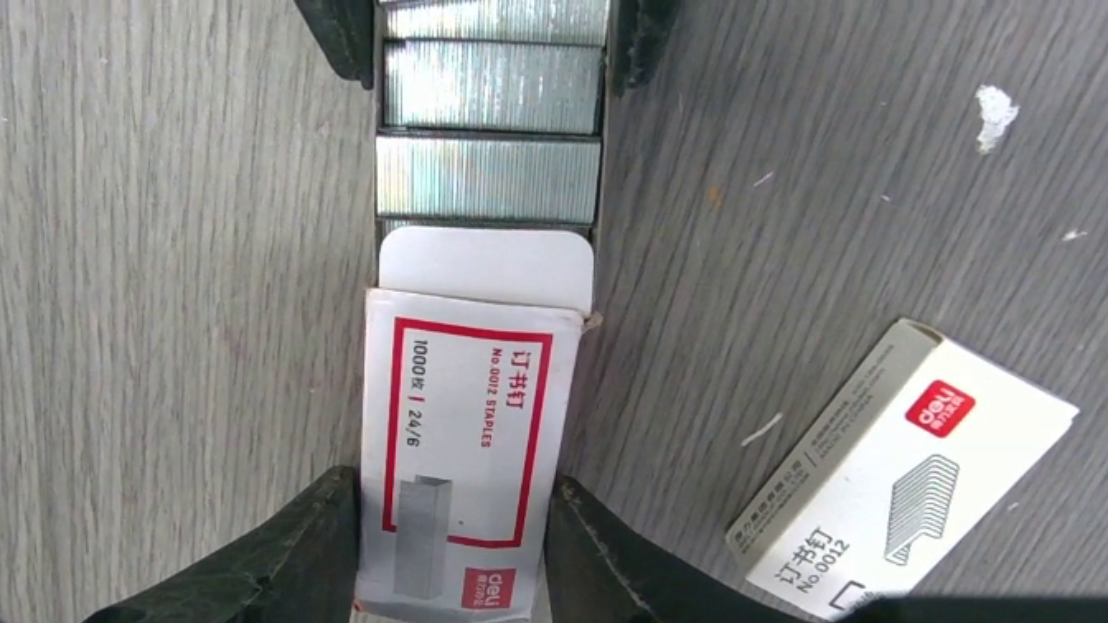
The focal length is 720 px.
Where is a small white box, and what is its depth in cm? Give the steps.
Position in the image: (935, 427)
Opposite edges: (819, 419), (963, 535)
Span in the image = √((963 - 819)² + (535 - 419)²) = 185 px
Real span ≈ 3.3 cm
Depth = focal length × real span / span in the image = 720 × 3.3 / 185 = 12.8 cm
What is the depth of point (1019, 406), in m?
0.120
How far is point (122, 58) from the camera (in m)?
0.119
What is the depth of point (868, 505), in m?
0.129
